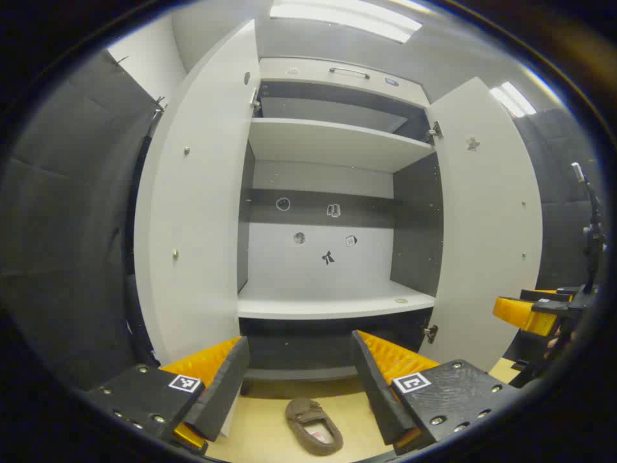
### Depth reading at the bare white shelf seen at (333, 302) (centimeters)? No need to be exact. Write numbers in words.
forty-two centimetres

### How far is pixel (182, 223) from me, looking through this camera (centimeters)? No need to be exact. Write numbers in words.
fifteen centimetres

### Which of these is closer to the viewer: pixel (313, 301) or pixel (304, 345)?
pixel (313, 301)

### Estimate the distance between the camera and pixel (229, 292). Use centimeters. No need to be exact. Write numbers in words.
thirty centimetres

### What's the range from the camera to pixel (336, 311) (centimeters)? No need to be exact. Write numbers in words.
thirty-seven centimetres

### Work out whether pixel (267, 145) or pixel (400, 202) is the more distant one.
pixel (400, 202)

### Report the point-to-point distance between pixel (313, 301) and the bare white shelf seen at (333, 302). Use centimeters. No need to be exact. Write numbers in words.
four centimetres

### dist pixel (304, 345) to pixel (336, 311) (centimeters)? No need to be exact. Write numbers in words.
twenty-five centimetres

